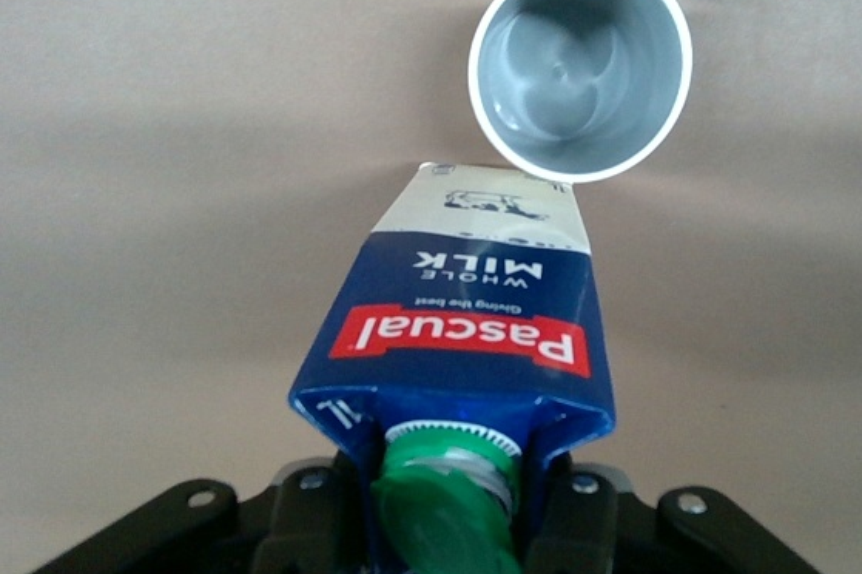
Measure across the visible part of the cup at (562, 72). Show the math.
True span ≈ 8.4 cm
Opposite edges: (469, 95), (689, 41)
Span in the image = √((689 − 469)² + (95 − 41)²) = 227 px
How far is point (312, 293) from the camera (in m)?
0.347
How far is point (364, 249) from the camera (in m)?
0.162
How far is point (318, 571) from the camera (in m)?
0.085
